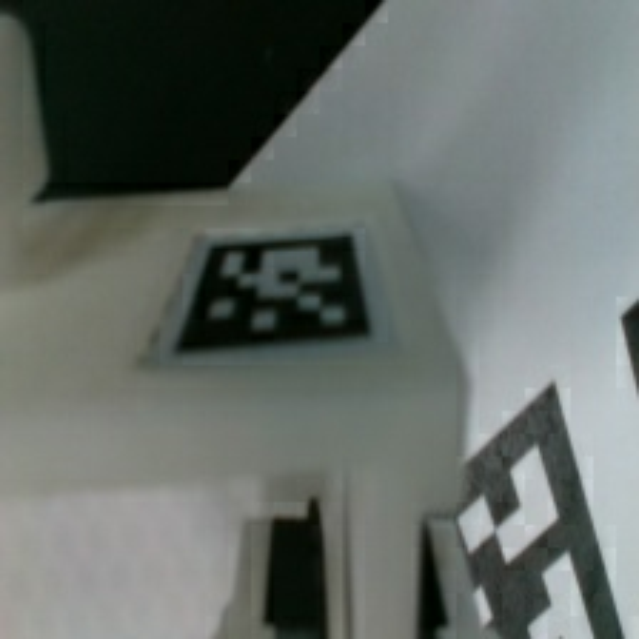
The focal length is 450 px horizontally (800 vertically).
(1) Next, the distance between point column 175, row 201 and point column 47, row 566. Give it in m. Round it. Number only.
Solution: 0.05
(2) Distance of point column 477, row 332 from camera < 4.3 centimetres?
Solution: no
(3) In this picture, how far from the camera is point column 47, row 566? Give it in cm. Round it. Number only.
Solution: 9
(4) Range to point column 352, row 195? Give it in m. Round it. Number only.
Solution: 0.08
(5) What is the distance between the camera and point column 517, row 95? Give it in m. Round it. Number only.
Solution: 0.08
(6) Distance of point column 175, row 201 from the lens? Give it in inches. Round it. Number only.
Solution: 3
